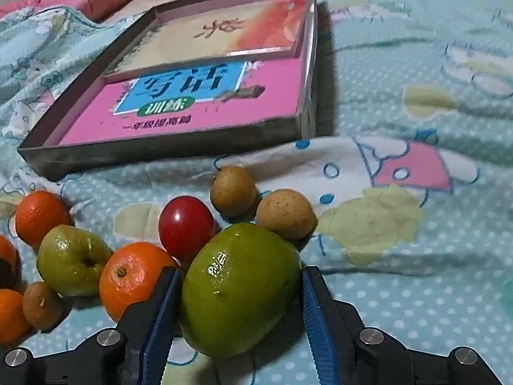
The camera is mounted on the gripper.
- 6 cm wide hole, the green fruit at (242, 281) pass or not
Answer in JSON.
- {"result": true}
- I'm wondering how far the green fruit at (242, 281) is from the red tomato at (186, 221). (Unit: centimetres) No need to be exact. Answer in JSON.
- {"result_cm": 5}
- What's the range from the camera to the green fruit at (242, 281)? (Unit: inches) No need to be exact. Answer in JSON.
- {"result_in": 4}
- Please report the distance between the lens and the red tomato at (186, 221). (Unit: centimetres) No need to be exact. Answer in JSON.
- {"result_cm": 14}
